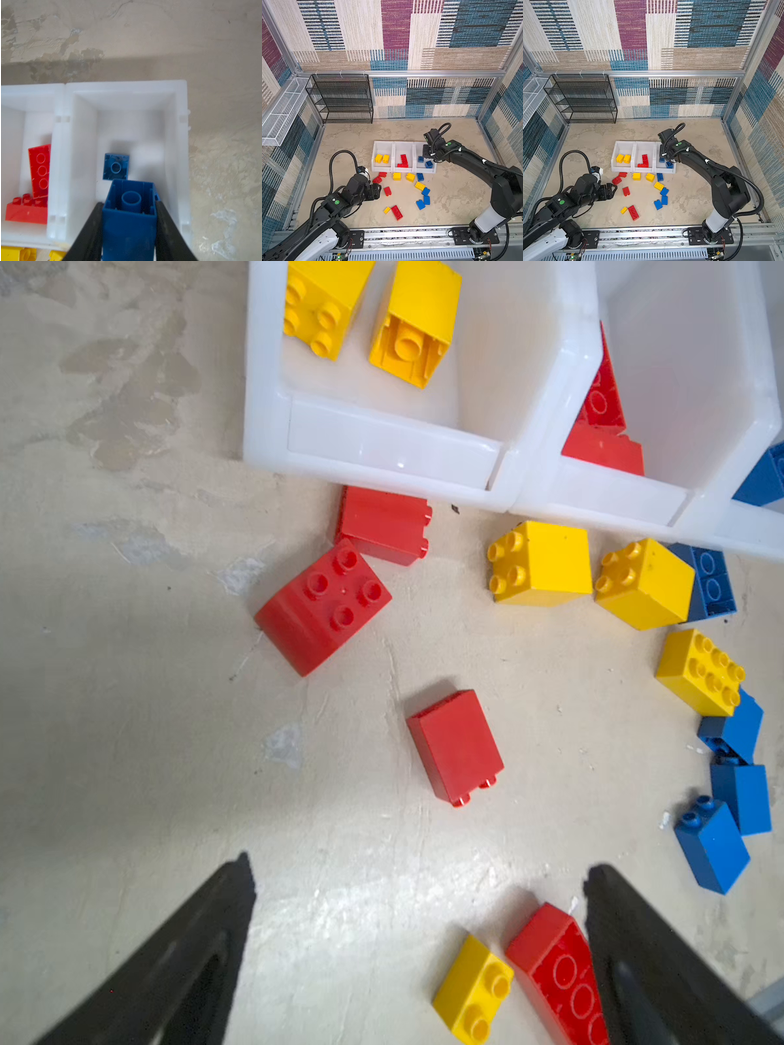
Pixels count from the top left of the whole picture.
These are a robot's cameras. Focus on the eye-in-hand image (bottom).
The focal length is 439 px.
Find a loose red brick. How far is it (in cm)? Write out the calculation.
Pixel: (455, 746)
Endpoints: (438, 702), (473, 791)
Apparent size = √((473 − 438)² + (791 − 702)²) = 96 px
Physical size ≈ 4.1 cm
Distance from the camera = focal length × physical size ÷ apparent size = 439 × 4.1 ÷ 96 = 18.7 cm
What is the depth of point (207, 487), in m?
0.184
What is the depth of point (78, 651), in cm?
15.8
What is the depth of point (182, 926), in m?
0.074
